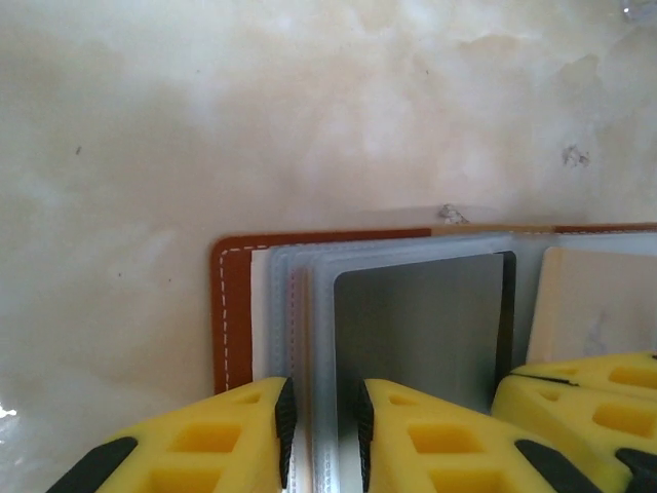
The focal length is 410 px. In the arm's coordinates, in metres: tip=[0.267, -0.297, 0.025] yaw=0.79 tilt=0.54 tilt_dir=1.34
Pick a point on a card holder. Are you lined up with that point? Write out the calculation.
Card holder: at (233, 318)
Going straight down, the gripper lands at: (323, 395)
Gap right in the image ≈ -0.018 m
Gap up in the image ≈ 0.018 m
Image right, in the arm's axes = (cos(yaw), sin(yaw)) = (cos(0.79), sin(0.79)) = (0.704, 0.710)
Image up, in the arm's axes = (-sin(yaw), cos(yaw)) = (-0.710, 0.704)
Move = gap right × image right + gap up × image up = -0.018 × (0.704, 0.710) + 0.018 × (-0.710, 0.704) = (-0.025, 0.000) m
New position = tip + move = (0.267, -0.297) + (-0.025, 0.000) = (0.242, -0.297) m
Length of the move = √((-0.025)² + 0.000²) = 0.025 m
Lined up (within 0.02 m)? 0.025 ≥ 0.02, so no
